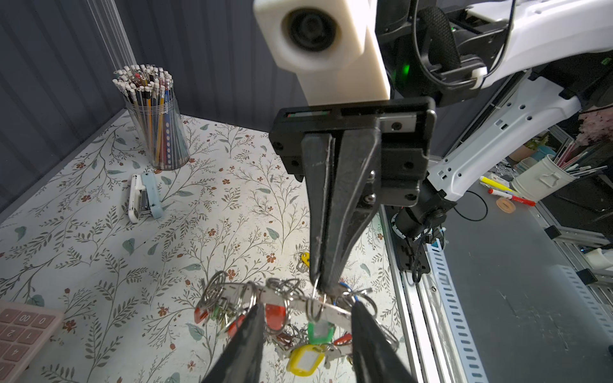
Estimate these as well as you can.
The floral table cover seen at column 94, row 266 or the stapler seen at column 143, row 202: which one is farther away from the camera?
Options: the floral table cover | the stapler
the stapler
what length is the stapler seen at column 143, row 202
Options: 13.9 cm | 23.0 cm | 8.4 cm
8.4 cm
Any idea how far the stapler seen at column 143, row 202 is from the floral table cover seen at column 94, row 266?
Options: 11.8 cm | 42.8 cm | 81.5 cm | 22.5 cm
11.8 cm
